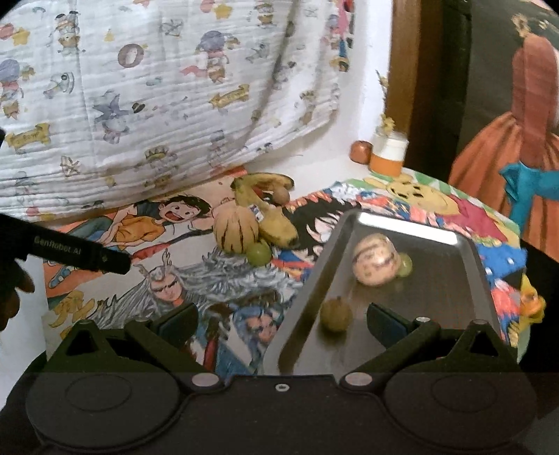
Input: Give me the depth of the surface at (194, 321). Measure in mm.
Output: 114 millimeters or so.
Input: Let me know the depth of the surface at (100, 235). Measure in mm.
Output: It's 297 millimeters away.
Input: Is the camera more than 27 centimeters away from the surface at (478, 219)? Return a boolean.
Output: true
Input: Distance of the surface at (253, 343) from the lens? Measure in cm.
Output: That's 19.2 centimeters.
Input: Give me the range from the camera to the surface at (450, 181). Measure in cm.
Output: That's 70.7 centimeters.
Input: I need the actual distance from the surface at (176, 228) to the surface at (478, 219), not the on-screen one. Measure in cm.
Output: Around 54.1 centimeters, point to point.
